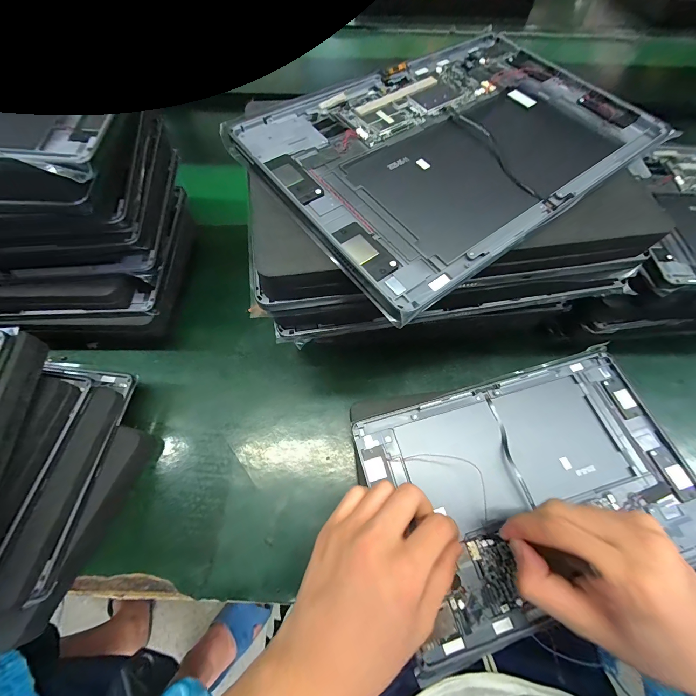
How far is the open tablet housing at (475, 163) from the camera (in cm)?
20.5
